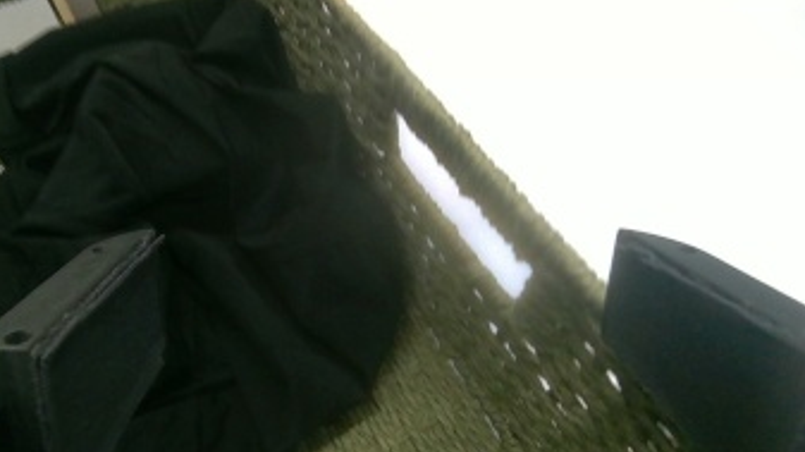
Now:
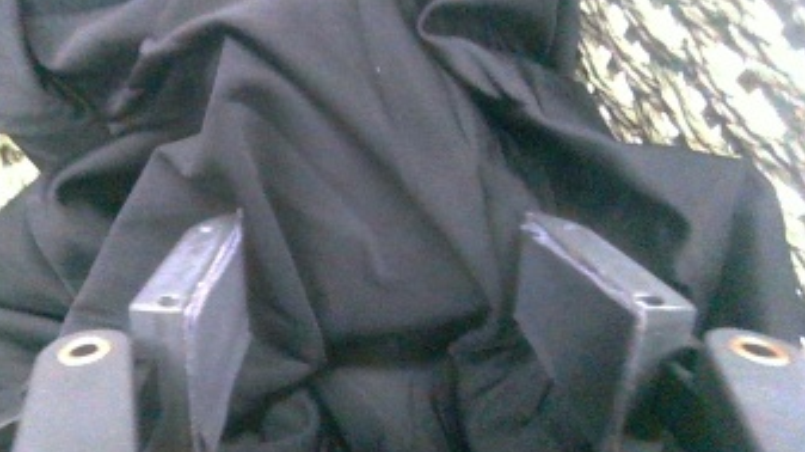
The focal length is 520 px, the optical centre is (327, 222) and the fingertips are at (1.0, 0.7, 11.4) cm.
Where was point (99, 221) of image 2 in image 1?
[42, 177]
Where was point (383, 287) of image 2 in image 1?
[178, 161]
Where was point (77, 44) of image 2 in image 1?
[35, 94]
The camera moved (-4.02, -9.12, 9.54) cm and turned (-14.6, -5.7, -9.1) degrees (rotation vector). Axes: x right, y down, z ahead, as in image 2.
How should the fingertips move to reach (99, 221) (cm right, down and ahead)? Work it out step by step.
Match in image 1: (42, 177)
Lens distortion: small
Corrected for the turn = (42, 177) rotated by (14.6, 5.7, 9.1) degrees = (111, 1)
Shift in y = 1 - 221 = -220 px
Pixels from centre = 1 - 222 = -221 px
Depth = (focal length * move down - pixels from centre * move ahead) / shift = (520 * (-9.12) - (-221) * 9.54) / (-220) = (-4742.4 - (-2108.34)) / (-220) = -2634.06 / (-220) = 12.0 cm
Right of the camera = (x - centre x) * depth / focal length = (99 - 327) * 12.0 / 520 = -5.3 cm
Down from the camera = (y - centre y) * depth / focal length = (221 - 222) * 12.0 / 520 = 0.0 cm
Offset = (right, down, depth) - fingertips = (-5.3, 0.0, 12.0) - (1.0, 0.7, 11.4) = (-6.3, -0.7, 0.6) cm
If I closed now, would that point be between the fingertips? no
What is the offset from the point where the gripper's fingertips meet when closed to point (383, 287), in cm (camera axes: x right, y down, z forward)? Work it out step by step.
Match in image 1: (178, 161)
Lens distortion: small
Corrected for the turn = (178, 161) rotated by (14.6, 5.7, 9.1) degrees = (247, 2)
Shift in y = 2 - 287 = -285 px
Pixels from centre = 2 - 222 = -220 px
Depth = (focal length * move down - pixels from centre * move ahead) / shift = (520 * (-9.12) - (-220) * 9.54) / (-285) = (-4742.4 - (-2098.8)) / (-285) = -2643.6 / (-285) = 9.3 cm
Right of the camera = (x - centre x) * depth / focal length = (383 - 327) * 9.3 / 520 = 1.0 cm
Down from the camera = (y - centre y) * depth / focal length = (287 - 222) * 9.3 / 520 = 1.2 cm
Offset = (right, down, depth) - fingertips = (1.0, 1.2, 9.3) - (1.0, 0.7, 11.4) = (0.0, 0.5, -2.1) cm
If I closed now, would that point be between the fingertips? yes
